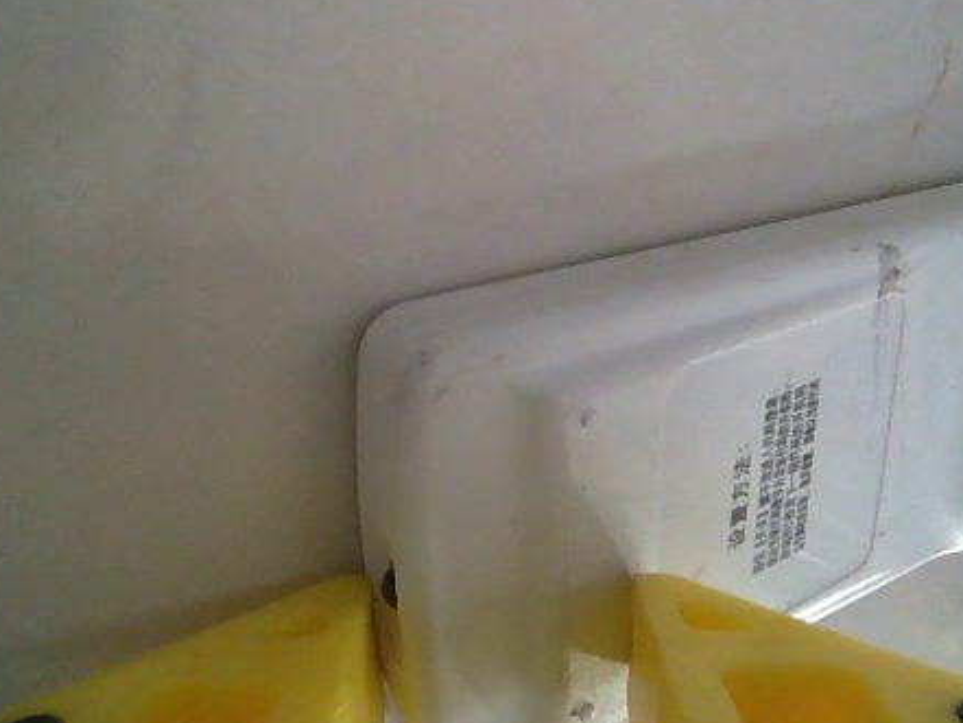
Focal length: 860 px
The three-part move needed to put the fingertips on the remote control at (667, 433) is 0.6 inches to the right, 0.9 inches up and 0.1 inches forward.
